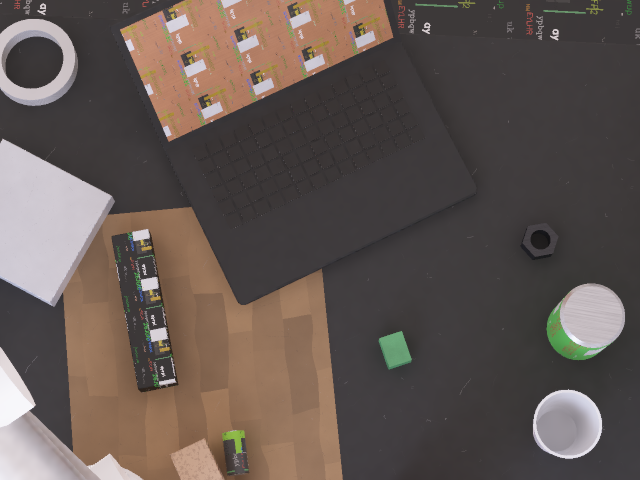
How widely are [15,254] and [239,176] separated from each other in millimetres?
283

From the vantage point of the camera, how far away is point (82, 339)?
1852 millimetres

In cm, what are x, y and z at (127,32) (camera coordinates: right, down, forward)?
(-21.9, -23.6, 176.2)

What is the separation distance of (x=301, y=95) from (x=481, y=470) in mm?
503

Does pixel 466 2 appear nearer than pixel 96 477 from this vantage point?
No

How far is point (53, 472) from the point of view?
4.231ft

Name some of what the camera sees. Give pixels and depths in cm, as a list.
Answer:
- box (44, 222): 185.1 cm
- nut (546, 233): 186.7 cm

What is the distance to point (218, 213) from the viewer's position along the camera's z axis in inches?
73.74

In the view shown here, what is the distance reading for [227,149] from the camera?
1890 millimetres

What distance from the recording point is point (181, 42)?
179.8cm

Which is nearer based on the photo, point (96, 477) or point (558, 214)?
point (96, 477)

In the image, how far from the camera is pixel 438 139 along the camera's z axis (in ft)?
6.214

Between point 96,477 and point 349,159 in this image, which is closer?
point 96,477

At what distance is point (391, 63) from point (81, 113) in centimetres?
38.7

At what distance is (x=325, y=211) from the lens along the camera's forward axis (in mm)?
1874

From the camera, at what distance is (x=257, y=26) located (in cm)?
182.5

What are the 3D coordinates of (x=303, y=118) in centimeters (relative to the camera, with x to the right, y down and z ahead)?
(-2.0, -14.9, 189.8)

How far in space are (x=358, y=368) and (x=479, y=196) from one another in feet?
0.847
